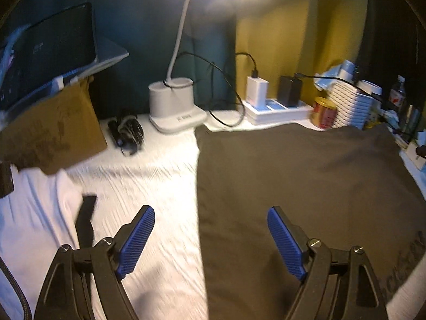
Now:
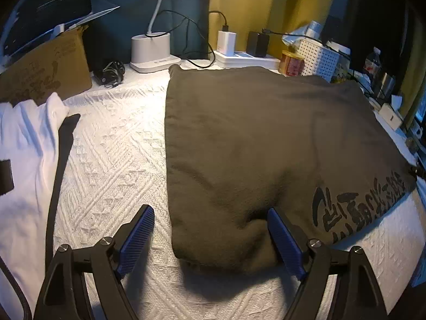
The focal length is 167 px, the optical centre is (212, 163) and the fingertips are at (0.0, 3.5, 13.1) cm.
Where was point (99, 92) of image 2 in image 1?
[116, 166]
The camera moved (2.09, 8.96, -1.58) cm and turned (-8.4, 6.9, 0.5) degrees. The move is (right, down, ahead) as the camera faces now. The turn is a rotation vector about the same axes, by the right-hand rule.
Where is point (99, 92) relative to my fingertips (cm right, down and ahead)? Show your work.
In image 1: (116, 166)
Lens distortion: too large to triangulate
Estimated depth: about 20.6 cm
Right of the camera: about -18.0 cm
Down from the camera: about -11.3 cm
Offset = (right, down, depth) - fingertips = (-18.0, -11.3, 20.6) - (0.0, 3.5, 13.1) = (-18.0, -14.8, 7.5) cm
Is that point where the fingertips would close? no
